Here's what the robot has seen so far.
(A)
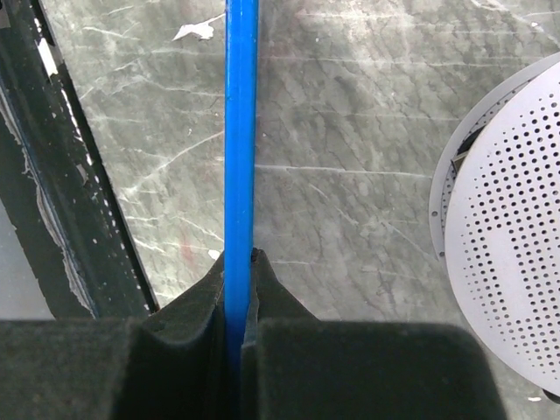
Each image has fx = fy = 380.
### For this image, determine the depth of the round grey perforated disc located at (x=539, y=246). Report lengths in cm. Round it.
~20cm.

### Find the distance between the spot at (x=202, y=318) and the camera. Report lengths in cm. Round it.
~8cm.

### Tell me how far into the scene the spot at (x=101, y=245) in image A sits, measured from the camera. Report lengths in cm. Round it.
~34cm.

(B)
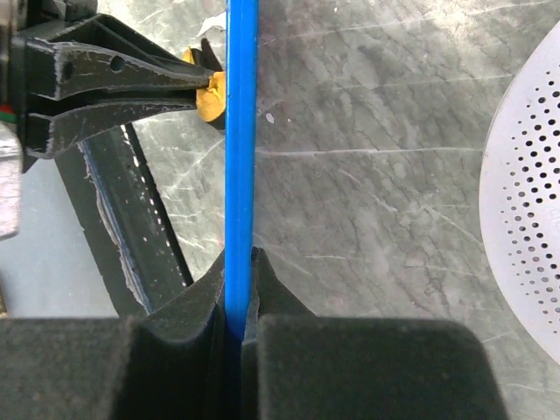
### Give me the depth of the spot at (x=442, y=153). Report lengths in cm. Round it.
~23cm.

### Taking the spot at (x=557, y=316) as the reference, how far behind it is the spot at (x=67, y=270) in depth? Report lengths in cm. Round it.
~27cm.

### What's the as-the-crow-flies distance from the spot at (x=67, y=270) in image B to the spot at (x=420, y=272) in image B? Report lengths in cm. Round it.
~39cm.

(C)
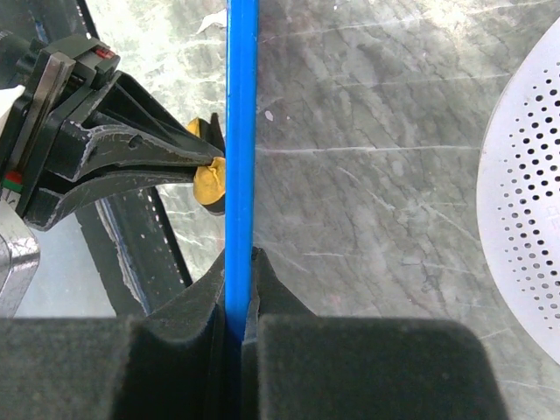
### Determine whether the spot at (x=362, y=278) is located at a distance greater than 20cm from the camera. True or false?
True.

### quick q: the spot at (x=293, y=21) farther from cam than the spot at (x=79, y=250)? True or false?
False.

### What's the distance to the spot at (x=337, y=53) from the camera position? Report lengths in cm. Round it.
~25cm.

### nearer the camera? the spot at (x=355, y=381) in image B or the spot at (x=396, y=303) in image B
The spot at (x=355, y=381) in image B.

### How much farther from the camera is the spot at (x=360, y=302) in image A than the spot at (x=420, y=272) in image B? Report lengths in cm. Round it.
5cm.

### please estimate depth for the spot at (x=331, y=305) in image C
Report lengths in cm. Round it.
~29cm.

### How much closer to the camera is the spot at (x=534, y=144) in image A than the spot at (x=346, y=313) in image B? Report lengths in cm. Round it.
9cm.

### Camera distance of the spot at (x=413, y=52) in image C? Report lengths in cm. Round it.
~23cm.

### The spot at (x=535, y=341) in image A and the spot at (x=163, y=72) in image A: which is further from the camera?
The spot at (x=163, y=72) in image A.

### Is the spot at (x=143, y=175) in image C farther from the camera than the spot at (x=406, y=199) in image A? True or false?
False.

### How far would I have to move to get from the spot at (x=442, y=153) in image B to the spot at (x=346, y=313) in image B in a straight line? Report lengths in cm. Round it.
~13cm.

